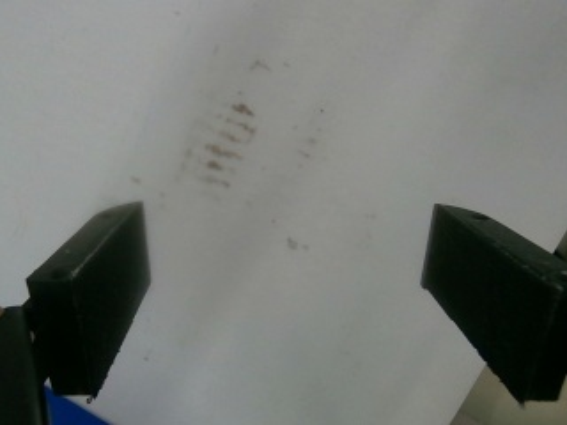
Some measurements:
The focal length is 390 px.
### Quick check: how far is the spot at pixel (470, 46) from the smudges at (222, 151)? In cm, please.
Around 18.4 cm.

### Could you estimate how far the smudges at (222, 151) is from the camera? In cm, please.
Around 27.8 cm.

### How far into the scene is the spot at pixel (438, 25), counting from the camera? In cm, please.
Around 27.1 cm.

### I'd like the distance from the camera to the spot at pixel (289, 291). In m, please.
Around 0.285 m.

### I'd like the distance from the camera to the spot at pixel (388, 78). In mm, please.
Around 274 mm.

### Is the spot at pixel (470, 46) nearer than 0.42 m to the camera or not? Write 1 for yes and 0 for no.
1

